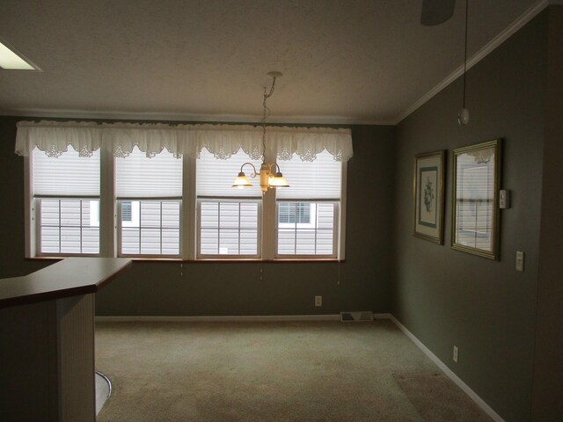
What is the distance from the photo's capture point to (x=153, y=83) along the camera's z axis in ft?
10.4

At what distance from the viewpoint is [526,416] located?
2.13 m

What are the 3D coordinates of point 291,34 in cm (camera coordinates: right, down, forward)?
(6, -108, 223)

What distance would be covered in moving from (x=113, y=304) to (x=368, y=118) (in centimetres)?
371

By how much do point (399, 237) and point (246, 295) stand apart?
192 cm

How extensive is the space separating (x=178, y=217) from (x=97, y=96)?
1532 mm

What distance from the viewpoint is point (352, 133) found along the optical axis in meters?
4.39

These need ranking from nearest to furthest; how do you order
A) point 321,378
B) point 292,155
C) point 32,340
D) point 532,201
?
point 32,340
point 532,201
point 321,378
point 292,155

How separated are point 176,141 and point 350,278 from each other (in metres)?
2.62

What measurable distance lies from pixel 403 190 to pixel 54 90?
367cm

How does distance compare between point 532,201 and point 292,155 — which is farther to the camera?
point 292,155

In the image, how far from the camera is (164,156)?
427 cm

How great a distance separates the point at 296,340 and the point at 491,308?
76.9 inches

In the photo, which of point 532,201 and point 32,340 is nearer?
point 32,340

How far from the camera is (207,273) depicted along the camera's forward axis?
434cm

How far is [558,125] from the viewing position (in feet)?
6.63

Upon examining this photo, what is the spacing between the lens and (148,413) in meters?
2.51

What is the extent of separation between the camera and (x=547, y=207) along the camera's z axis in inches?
80.0

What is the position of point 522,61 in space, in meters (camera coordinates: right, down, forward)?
(1.45, -0.90, 2.20)

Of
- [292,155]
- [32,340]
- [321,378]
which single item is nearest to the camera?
[32,340]

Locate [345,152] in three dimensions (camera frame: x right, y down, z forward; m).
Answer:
(0.74, -0.68, 4.26)

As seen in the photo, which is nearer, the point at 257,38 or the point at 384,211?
the point at 257,38

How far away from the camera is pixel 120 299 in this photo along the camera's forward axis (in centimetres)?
429
